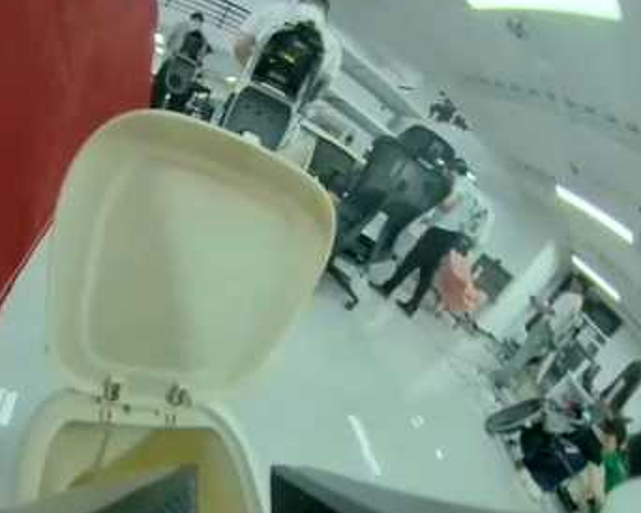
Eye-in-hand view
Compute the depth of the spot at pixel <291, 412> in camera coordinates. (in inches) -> 33.4 in
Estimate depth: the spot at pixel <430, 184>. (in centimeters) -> 163.5 cm
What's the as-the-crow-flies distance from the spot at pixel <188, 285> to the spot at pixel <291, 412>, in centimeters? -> 83.3 cm
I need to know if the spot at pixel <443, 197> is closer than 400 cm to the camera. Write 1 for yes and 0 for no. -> 1
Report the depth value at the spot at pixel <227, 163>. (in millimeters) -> 155 mm
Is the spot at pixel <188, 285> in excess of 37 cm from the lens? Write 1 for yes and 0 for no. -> 0
